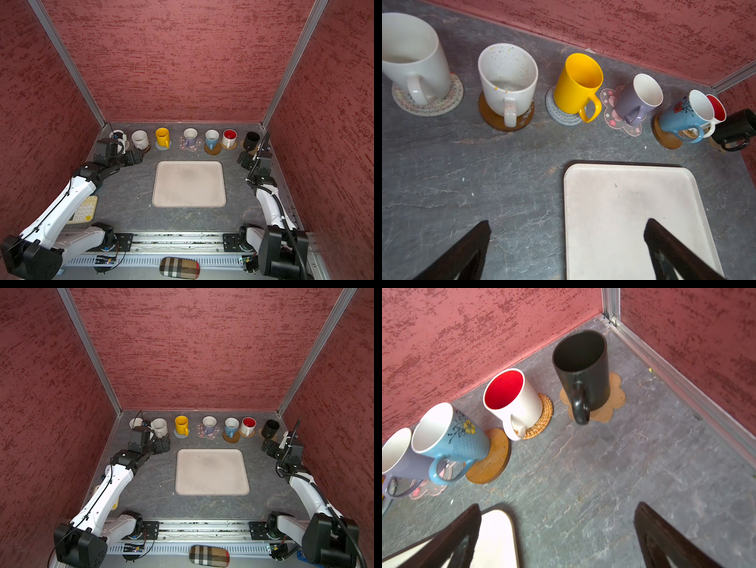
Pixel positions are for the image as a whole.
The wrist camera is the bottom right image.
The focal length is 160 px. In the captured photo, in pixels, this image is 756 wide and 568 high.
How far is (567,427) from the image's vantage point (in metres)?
0.301

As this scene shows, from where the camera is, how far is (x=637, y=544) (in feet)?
0.672

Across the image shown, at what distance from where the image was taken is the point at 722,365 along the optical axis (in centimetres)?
25.6

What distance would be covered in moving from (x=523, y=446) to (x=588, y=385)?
0.561 ft

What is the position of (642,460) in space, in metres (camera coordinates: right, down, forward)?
(0.106, 0.044, 0.244)

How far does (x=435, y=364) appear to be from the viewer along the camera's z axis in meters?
0.378

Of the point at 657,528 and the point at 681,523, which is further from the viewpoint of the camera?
the point at 681,523

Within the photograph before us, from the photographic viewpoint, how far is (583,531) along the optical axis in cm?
22.4

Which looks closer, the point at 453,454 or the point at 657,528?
the point at 657,528

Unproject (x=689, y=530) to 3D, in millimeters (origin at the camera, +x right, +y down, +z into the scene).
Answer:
(140, 111, 199)

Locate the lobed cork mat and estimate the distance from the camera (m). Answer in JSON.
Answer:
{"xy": [614, 397], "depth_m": 0.293}

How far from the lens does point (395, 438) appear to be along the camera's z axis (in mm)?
300

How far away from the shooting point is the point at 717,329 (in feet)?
0.784

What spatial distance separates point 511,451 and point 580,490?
15.4cm

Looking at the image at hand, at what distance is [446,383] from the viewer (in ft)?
1.398

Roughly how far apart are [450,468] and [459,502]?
81mm

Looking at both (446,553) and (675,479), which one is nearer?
(446,553)

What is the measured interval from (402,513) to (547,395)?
1.321 ft

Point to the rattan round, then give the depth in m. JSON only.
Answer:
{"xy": [544, 416], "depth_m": 0.320}
